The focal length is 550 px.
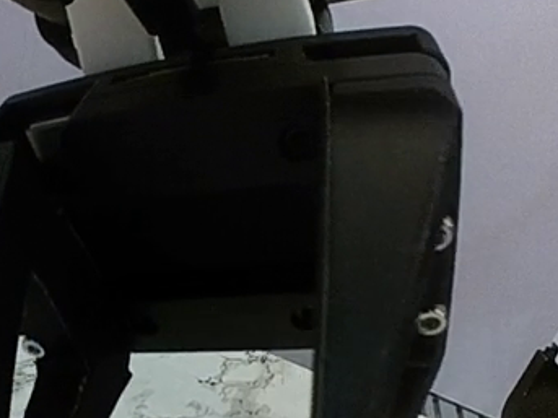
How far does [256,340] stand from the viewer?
123 millimetres

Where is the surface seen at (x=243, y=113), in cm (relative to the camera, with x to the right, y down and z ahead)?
(-0.6, -1.6, 9.1)

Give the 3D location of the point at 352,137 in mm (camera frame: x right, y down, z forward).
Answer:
(11, -10, 79)

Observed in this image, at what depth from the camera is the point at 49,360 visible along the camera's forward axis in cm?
11.1

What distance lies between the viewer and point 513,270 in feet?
1.657

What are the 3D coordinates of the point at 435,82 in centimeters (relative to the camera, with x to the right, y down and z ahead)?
(2.5, -2.1, 8.5)

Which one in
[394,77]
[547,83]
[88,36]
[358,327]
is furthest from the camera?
[547,83]

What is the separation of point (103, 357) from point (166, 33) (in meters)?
0.072

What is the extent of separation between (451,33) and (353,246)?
18.29 inches

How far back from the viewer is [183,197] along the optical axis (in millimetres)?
104

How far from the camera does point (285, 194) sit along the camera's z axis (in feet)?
0.334

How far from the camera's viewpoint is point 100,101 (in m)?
0.099

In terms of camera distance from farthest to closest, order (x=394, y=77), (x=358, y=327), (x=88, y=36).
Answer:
(x=88, y=36) → (x=394, y=77) → (x=358, y=327)

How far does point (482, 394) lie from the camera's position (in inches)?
20.92

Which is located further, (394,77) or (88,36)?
(88,36)

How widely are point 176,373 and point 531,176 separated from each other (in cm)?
36.6

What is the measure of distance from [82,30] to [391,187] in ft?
0.248

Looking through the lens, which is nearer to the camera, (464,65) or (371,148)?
(371,148)

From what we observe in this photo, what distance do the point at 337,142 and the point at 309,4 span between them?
44mm

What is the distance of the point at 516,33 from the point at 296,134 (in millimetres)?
460

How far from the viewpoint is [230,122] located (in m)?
0.093

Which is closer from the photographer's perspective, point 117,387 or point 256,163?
point 256,163

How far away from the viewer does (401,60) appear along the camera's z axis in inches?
3.64
